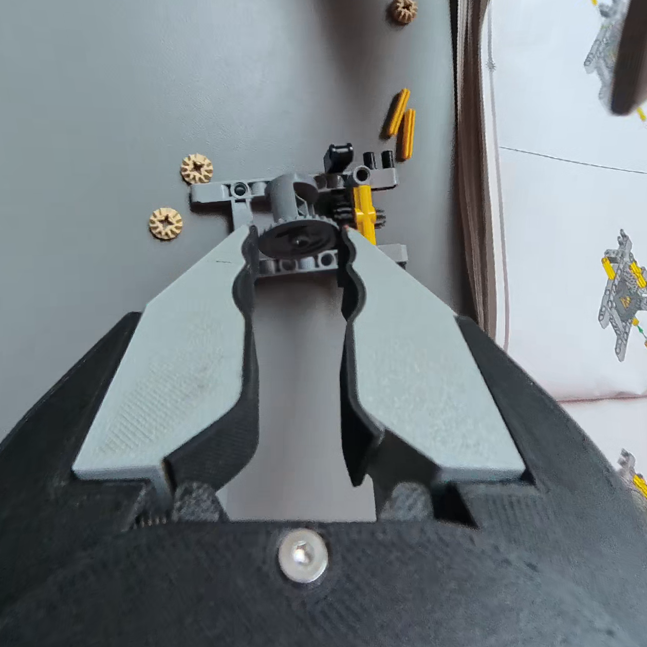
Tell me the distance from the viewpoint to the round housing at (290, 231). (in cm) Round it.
Approximately 14 cm.
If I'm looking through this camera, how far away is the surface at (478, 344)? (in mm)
Approximately 90 mm.
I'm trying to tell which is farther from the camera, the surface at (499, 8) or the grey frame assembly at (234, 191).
The surface at (499, 8).
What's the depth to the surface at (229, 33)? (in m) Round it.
Approximately 0.16 m.
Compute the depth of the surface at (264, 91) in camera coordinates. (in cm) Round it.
Approximately 17 cm.
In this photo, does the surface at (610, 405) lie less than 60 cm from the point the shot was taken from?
Yes.
